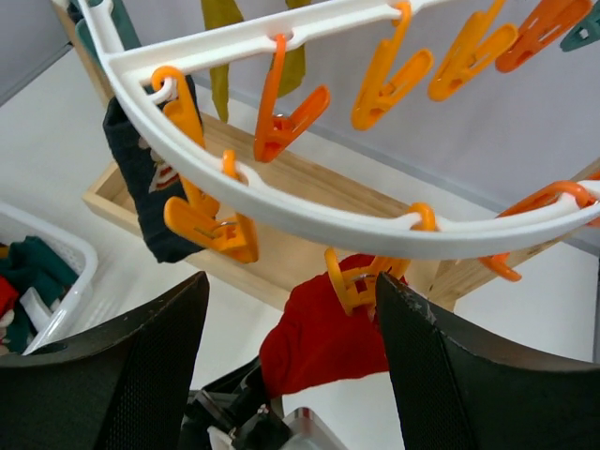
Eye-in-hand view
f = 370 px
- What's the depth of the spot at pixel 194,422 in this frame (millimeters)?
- About 216 mm.
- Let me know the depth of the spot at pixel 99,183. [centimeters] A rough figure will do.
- Looks like 56 cm.
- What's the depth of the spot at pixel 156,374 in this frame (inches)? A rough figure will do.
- Somewhere near 4 in.
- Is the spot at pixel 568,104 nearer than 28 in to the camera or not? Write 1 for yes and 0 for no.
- 1
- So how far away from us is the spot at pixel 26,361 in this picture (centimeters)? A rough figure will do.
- About 6 cm.
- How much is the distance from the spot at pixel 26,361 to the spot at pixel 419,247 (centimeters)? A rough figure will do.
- I'd say 10 cm.
